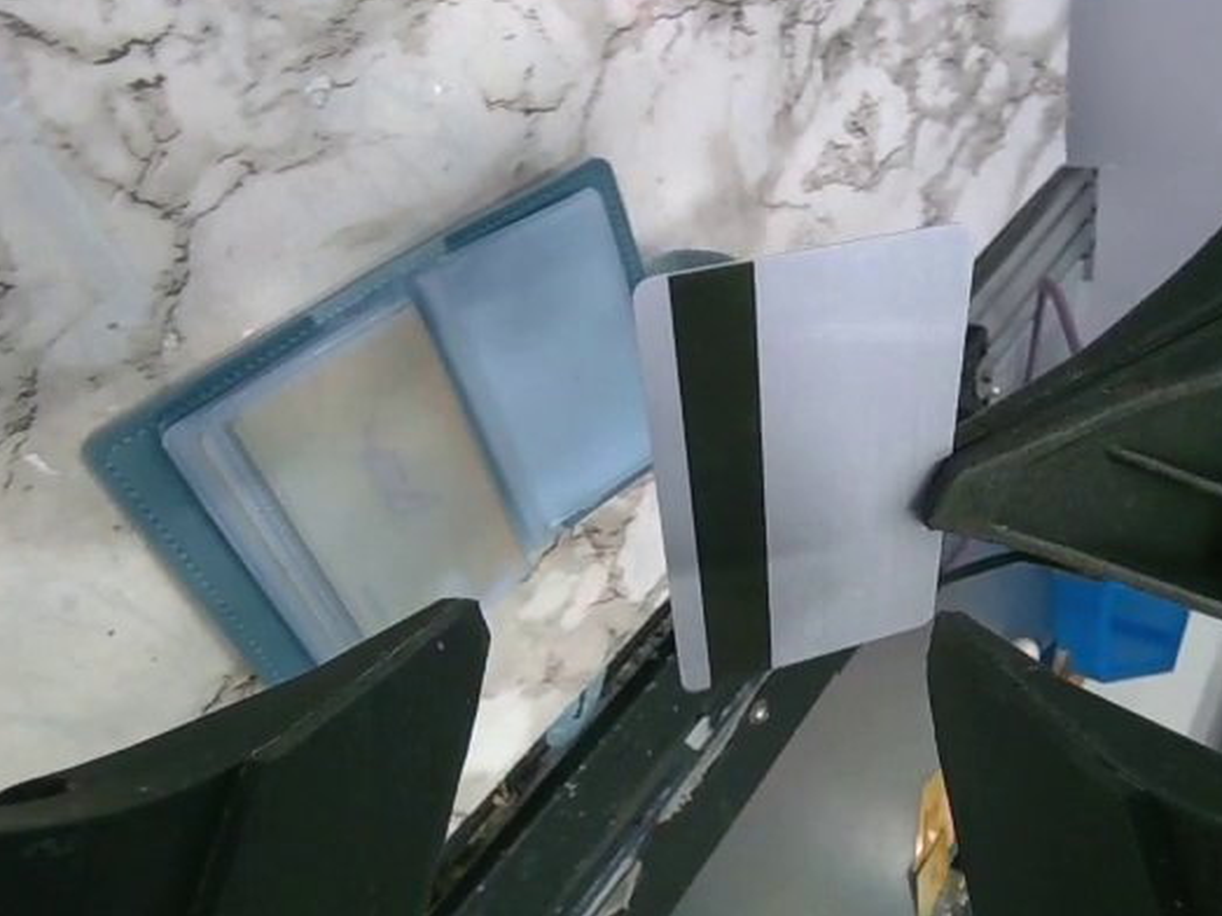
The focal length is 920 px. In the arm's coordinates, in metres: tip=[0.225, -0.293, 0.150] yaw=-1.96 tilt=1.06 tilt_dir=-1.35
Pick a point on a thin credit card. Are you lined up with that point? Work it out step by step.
Thin credit card: pixel (804, 368)
Going straight down, the gripper lands at: (282, 500)
Gap right in the image ~ 0.015 m
Gap up in the image ~ 0.042 m
Image right, in the arm's axes = (cos(yaw), sin(yaw)) = (cos(-1.96), sin(-1.96)) = (-0.379, -0.925)
Image up, in the arm's axes = (-sin(yaw), cos(yaw)) = (0.925, -0.379)
Move = gap right * image right + gap up * image up = 0.015 * (-0.379, -0.925) + 0.042 * (0.925, -0.379) = (0.033, -0.030) m
Target = tip + move = (0.225, -0.293) + (0.033, -0.030) = (0.258, -0.323) m
Length of the move = sqrt(0.033**2 + (-0.030)**2) = 0.045 m
Lined up (within 0.02 m)? 0.045 >= 0.02, so no
